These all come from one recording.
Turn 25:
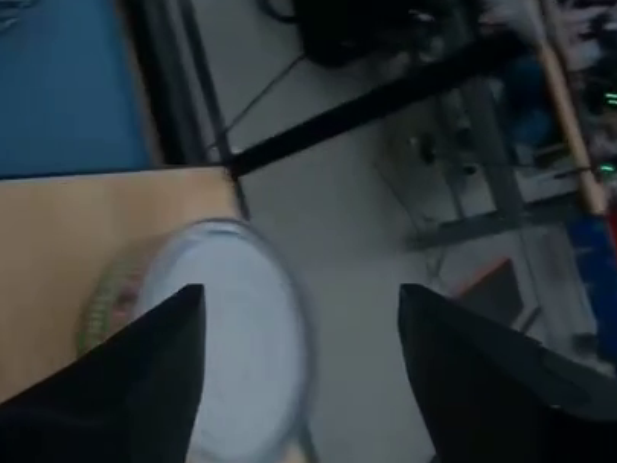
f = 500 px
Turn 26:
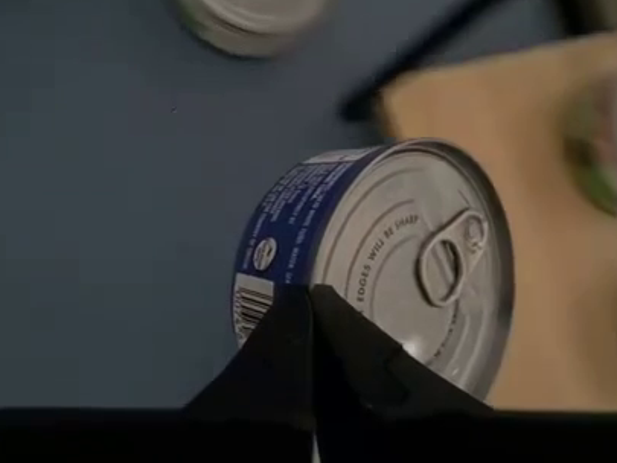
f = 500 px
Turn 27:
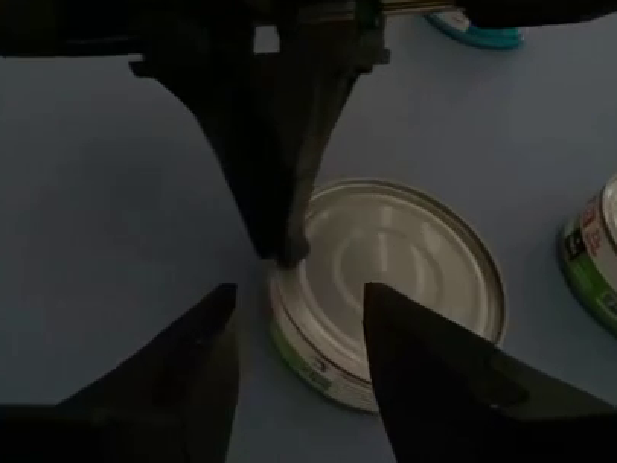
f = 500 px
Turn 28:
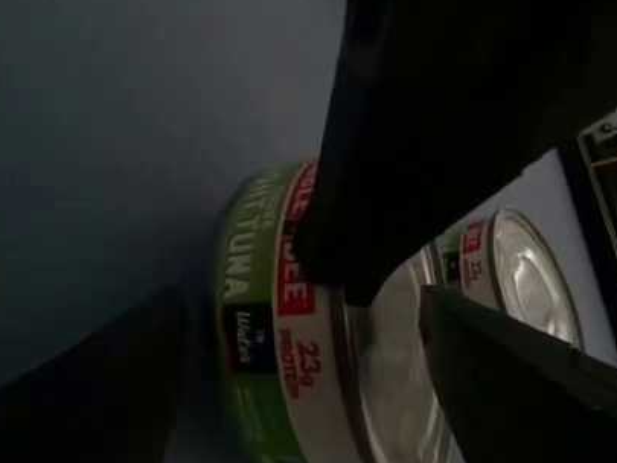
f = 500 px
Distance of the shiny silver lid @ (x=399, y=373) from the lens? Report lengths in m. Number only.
0.11
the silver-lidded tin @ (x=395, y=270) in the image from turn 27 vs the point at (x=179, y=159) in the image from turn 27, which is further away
point at (x=179, y=159) in the image from turn 27
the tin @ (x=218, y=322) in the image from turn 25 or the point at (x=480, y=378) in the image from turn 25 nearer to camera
point at (x=480, y=378) in the image from turn 25
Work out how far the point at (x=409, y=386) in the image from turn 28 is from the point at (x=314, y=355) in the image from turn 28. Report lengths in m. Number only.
0.03
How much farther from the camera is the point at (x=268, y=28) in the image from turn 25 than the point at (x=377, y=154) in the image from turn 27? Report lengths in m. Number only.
1.77
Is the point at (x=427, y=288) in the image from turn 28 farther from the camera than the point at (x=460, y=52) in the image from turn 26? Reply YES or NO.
NO
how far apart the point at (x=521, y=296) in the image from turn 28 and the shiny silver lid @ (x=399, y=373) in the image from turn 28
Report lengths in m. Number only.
0.12
